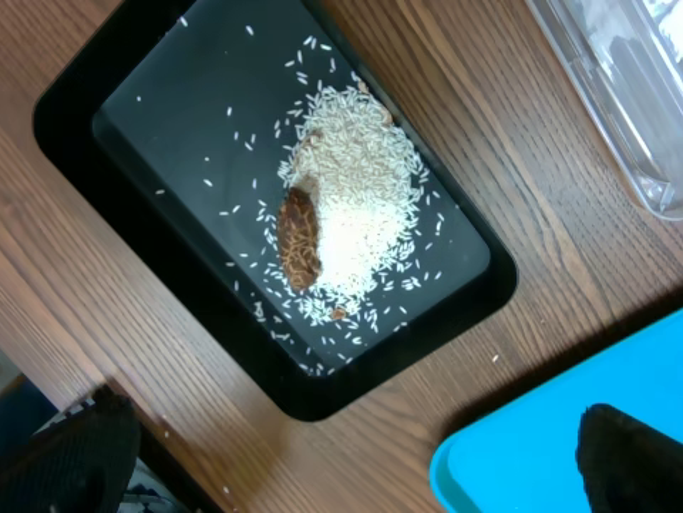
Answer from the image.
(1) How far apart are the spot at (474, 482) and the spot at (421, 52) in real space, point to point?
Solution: ~32.0cm
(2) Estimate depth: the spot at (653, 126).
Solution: ~24.9cm
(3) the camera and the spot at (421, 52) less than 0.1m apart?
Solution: no
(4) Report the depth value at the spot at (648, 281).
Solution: ~29.3cm
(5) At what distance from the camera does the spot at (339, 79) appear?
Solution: ~28.0cm
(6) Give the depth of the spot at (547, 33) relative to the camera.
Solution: ~25.8cm
